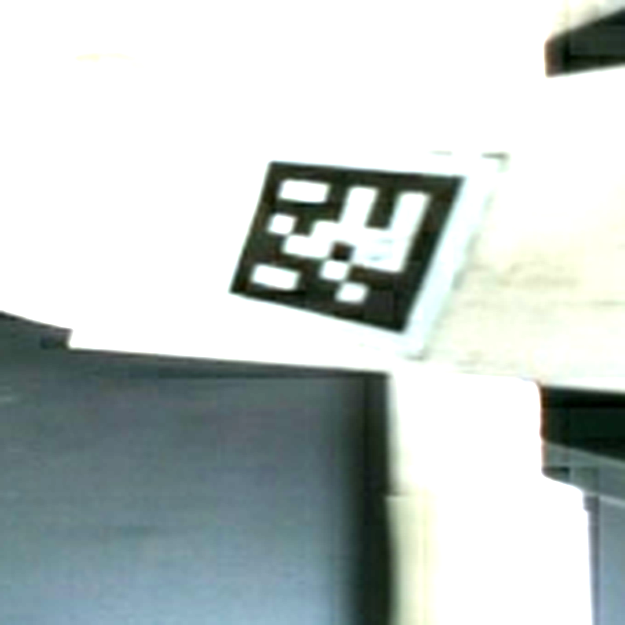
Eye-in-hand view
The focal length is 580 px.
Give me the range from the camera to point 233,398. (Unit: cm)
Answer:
19 centimeters
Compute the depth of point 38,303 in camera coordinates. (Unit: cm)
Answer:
16 centimeters
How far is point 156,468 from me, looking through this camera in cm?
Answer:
18 centimeters
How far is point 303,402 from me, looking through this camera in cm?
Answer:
19 centimeters
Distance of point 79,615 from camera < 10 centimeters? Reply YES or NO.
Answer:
NO
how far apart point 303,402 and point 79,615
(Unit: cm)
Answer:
7 centimeters
